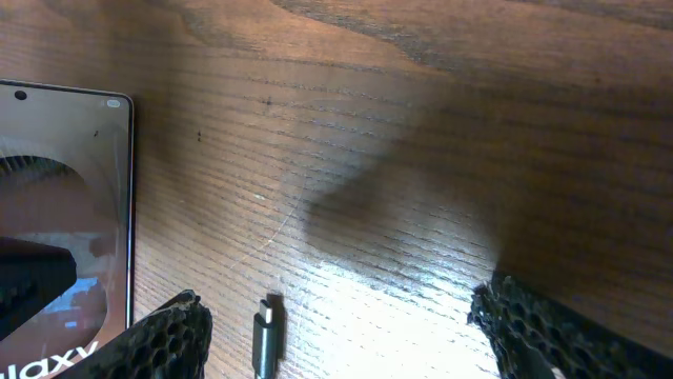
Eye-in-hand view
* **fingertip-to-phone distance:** 12.9 cm
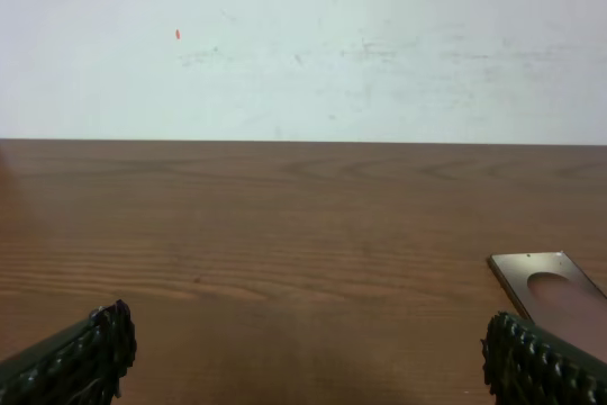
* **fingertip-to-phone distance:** 31.0 cm
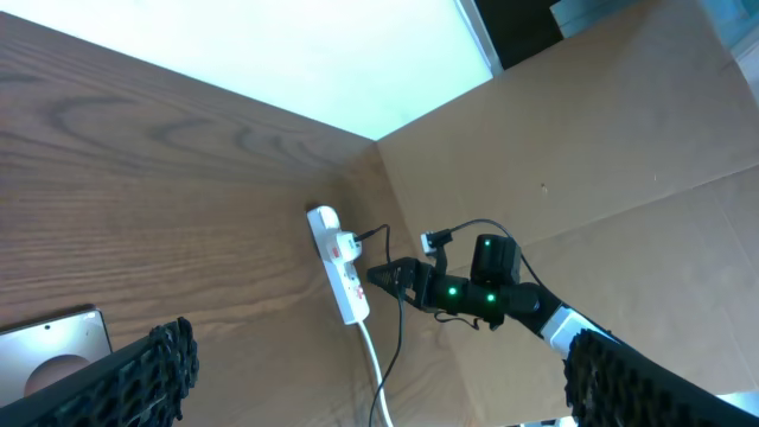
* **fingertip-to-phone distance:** 32.5 cm
